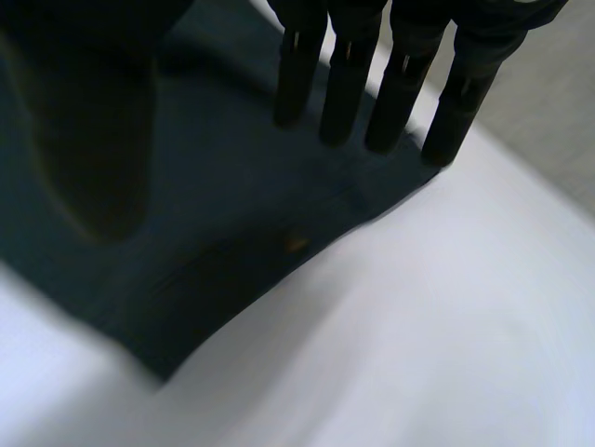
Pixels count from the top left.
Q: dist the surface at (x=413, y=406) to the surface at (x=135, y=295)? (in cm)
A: 20.3 centimeters
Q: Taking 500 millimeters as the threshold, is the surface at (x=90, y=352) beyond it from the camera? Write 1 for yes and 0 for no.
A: 0
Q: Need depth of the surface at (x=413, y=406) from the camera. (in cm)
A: 25.8 centimeters
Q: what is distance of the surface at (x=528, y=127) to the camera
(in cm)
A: 59.8 centimeters
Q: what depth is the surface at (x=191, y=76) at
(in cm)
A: 34.3 centimeters
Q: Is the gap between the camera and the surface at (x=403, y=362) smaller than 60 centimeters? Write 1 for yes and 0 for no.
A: 1
